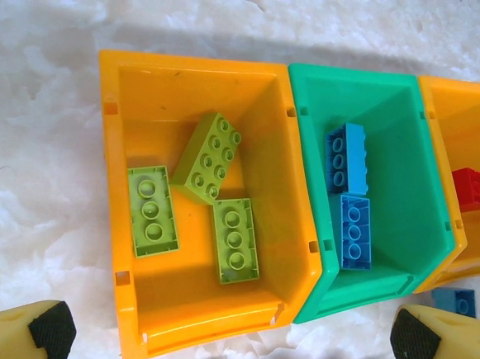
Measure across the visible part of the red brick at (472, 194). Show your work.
Physical size ~ 3.9 cm
Endpoints: (467, 168), (476, 210)
Size in pixels = sqrt((476 - 467)**2 + (210 - 168)**2) = 43 px
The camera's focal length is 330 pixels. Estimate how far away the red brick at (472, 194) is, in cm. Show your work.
Distance from the camera = focal length * physical size / size in pixels = 330 * 3.9 / 43 = 29.9 cm
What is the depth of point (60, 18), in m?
0.25
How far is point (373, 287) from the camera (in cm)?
25.6
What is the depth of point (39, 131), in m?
0.23
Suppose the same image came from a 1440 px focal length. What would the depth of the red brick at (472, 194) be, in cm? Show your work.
Distance from the camera = focal length * physical size / size in pixels = 1440 * 3.9 / 43 = 130.6 cm
